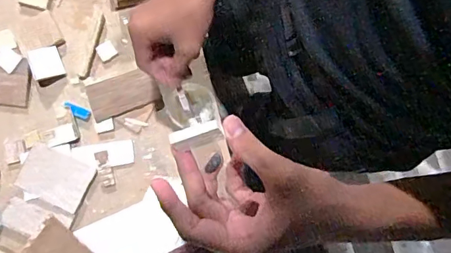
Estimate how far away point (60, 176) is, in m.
0.664
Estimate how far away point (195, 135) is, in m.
0.330
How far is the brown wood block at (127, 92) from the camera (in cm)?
69.6
